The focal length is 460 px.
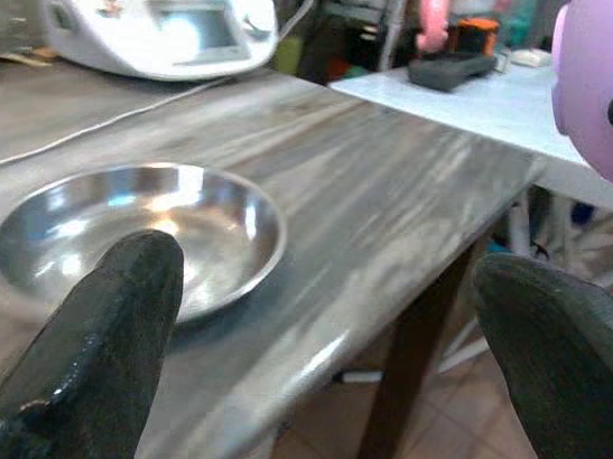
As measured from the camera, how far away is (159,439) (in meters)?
0.184

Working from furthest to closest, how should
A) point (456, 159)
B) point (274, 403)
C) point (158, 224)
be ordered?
point (456, 159) → point (158, 224) → point (274, 403)

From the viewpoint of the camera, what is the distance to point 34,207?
0.858 ft

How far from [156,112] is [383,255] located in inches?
12.68

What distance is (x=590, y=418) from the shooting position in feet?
0.219

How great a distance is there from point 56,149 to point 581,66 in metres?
0.395

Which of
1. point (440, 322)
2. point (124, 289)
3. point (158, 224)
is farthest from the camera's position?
point (440, 322)

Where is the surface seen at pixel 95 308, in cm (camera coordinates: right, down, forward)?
(-3.1, 1.2, 6.7)

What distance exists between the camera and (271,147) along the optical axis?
0.448 meters

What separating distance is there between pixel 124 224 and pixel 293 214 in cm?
11.8

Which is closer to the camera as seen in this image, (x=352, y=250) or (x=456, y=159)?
(x=352, y=250)

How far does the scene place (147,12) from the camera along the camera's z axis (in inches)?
21.19

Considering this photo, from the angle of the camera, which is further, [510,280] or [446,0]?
[446,0]

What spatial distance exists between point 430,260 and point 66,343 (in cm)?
28.0

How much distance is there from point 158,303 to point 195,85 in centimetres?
55.6

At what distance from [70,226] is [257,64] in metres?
0.429

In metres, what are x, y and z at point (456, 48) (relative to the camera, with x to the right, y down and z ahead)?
(0.283, -0.341, 0.863)

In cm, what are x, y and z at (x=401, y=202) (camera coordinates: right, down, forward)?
(7.9, -2.2, 37.9)

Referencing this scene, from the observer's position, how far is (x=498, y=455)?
951 mm

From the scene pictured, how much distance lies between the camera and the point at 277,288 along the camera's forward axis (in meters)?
0.269

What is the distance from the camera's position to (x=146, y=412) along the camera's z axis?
0.083 meters

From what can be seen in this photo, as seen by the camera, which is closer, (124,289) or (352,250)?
(124,289)

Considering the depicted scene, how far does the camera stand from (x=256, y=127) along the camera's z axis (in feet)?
1.613
